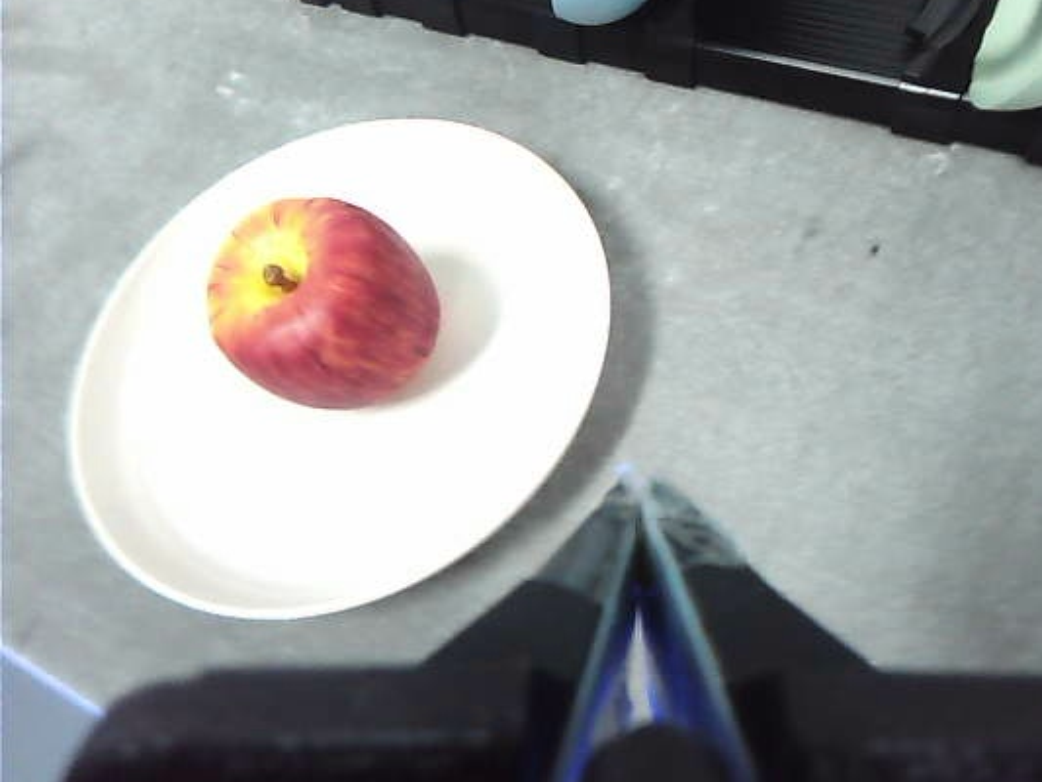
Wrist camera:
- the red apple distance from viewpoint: 27.8 cm
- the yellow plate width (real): 20.2 cm
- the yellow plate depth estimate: 31.7 cm
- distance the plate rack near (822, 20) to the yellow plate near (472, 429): 23.1 cm
